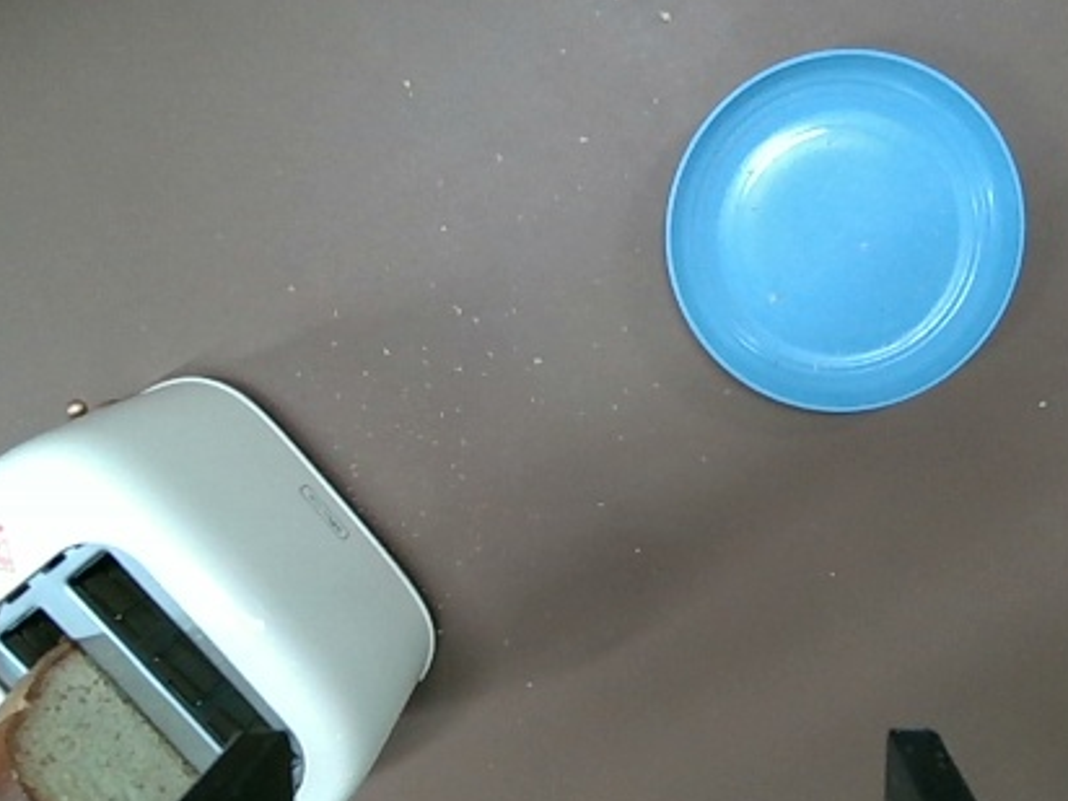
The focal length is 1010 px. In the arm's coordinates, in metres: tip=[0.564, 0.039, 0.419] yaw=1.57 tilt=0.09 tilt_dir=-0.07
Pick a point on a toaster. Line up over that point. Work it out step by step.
Toaster: at (208, 540)
Going straight down, the gripper lands at: (643, 346)
Gap right in the picture: about -0.194 m
Gap up in the picture: about -0.061 m
Picture right, in the arm's axes = (cos(yaw), sin(yaw)) = (cos(1.57), sin(1.57)) = (0.001, 1.000)
Picture up, in the arm's axes = (-sin(yaw), cos(yaw)) = (-1.000, 0.001)
Move = gap right * picture right + gap up * picture up = -0.194 * (0.001, 1.000) + (-0.061) * (-1.000, 0.001) = (0.061, -0.194) m
Target = tip + move = (0.564, 0.039) + (0.061, -0.194) = (0.625, -0.155) m
Distance to move = sqrt(0.061^2 + (-0.194)^2) = 0.203 m
Lined up to begin with (within 0.02 m)? 0.203 >= 0.02, so no
